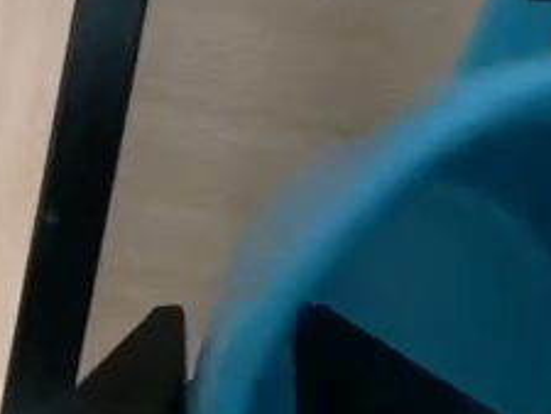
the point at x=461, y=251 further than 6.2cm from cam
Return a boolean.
True

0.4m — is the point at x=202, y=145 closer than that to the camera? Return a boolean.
True

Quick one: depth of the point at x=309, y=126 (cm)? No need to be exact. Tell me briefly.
The range from the camera to the point at x=309, y=126 is 16cm.

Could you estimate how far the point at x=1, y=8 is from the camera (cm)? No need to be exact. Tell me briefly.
The camera sees the point at x=1, y=8 at a depth of 29cm.

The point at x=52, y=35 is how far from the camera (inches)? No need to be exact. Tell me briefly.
From where the picture was taken, the point at x=52, y=35 is about 11in away.

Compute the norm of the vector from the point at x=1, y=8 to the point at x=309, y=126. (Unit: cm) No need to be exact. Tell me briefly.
Taking depth into account, the point at x=1, y=8 and the point at x=309, y=126 are 17cm apart.

